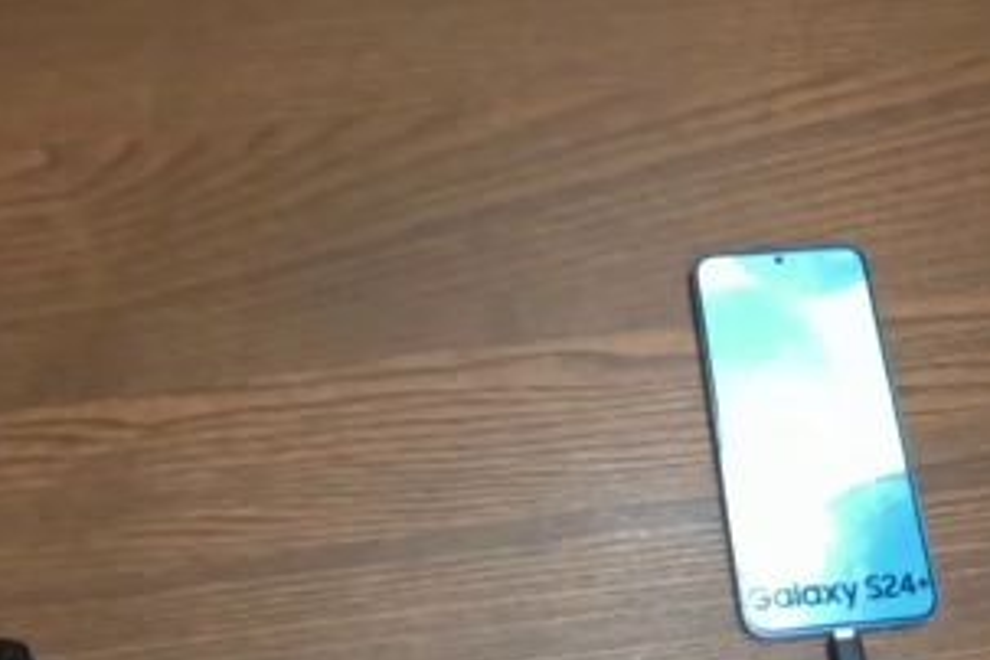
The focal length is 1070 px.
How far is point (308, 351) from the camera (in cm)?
43.8
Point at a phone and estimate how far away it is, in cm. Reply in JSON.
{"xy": [811, 452], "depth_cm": 42.2}
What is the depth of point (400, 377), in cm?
43.6
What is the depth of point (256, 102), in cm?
48.3
